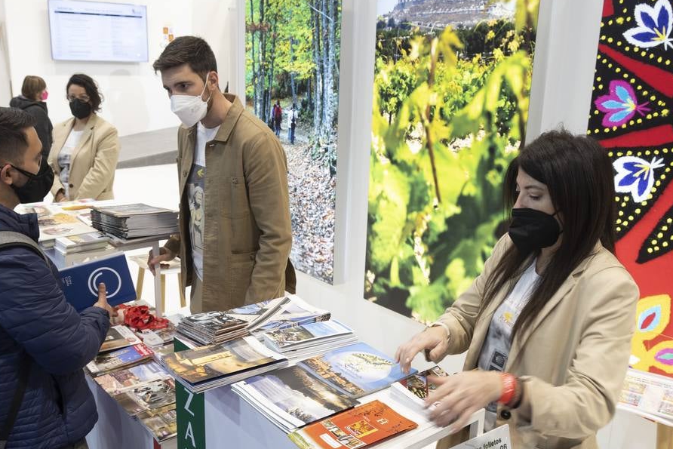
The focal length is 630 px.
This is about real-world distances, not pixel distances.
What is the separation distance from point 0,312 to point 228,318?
56 centimetres

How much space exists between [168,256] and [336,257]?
1.42 meters

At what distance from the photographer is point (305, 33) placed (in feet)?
13.0

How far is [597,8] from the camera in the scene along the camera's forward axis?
275 centimetres

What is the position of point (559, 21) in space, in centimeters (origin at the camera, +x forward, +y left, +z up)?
(288, -99, 90)

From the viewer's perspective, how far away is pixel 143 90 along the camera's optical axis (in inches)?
370

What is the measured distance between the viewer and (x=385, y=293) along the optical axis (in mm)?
3815

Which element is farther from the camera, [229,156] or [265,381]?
[229,156]

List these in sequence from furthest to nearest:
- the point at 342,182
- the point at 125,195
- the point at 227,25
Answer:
the point at 227,25, the point at 125,195, the point at 342,182

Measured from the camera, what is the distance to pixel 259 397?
53.0 inches

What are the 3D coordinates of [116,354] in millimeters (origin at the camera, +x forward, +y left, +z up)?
(2226, 788, -465)

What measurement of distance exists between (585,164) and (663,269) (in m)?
1.61

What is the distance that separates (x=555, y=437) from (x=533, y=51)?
1.96 metres

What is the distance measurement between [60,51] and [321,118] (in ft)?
19.0

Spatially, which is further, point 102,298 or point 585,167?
point 102,298

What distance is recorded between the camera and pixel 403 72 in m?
3.44

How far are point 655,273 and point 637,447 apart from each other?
842 millimetres

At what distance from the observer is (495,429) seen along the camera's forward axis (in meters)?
1.27

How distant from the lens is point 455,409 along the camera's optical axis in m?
1.16

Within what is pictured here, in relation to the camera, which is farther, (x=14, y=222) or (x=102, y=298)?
(x=102, y=298)

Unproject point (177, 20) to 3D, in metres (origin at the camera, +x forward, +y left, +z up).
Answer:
(9.45, 2.37, 3.03)

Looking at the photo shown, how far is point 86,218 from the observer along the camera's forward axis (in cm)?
321

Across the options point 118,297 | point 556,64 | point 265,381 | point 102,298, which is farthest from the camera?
point 556,64
